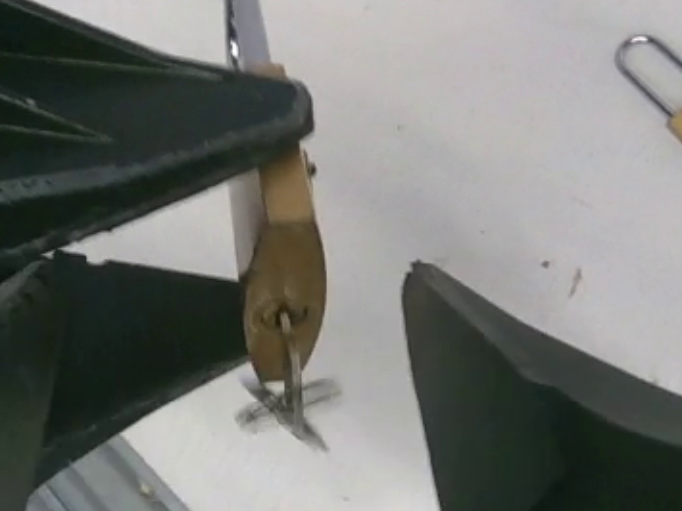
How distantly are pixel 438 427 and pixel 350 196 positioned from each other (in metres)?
0.313

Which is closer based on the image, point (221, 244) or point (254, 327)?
point (254, 327)

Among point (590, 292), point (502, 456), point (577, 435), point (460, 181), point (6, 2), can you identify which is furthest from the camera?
point (460, 181)

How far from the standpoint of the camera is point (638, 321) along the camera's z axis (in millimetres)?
384

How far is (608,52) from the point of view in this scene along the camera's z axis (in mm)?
405

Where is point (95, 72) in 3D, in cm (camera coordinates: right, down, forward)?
(-4.8, -3.6, 14.0)

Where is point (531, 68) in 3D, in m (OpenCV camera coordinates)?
(0.103, -0.103, 0.416)

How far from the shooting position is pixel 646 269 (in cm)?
38.5

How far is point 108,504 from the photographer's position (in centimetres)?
46.6

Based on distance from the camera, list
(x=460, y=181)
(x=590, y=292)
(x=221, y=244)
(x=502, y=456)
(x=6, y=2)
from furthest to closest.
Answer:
1. (x=221, y=244)
2. (x=460, y=181)
3. (x=590, y=292)
4. (x=6, y=2)
5. (x=502, y=456)

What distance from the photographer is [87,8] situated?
52.9 centimetres

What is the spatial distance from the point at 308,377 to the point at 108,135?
317 millimetres

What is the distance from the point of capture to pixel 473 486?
11.5cm

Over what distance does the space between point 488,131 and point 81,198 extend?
330 millimetres

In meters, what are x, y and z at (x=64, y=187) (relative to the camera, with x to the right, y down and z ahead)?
(-0.045, -0.011, 0.116)

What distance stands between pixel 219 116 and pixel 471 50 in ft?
1.056

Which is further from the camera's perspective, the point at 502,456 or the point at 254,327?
the point at 254,327

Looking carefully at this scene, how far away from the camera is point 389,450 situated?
41.3cm

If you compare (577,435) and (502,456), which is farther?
(502,456)

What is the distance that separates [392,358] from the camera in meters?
0.419

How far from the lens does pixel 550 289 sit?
1.306 feet

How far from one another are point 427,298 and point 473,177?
288mm

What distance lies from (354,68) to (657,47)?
16.2 centimetres
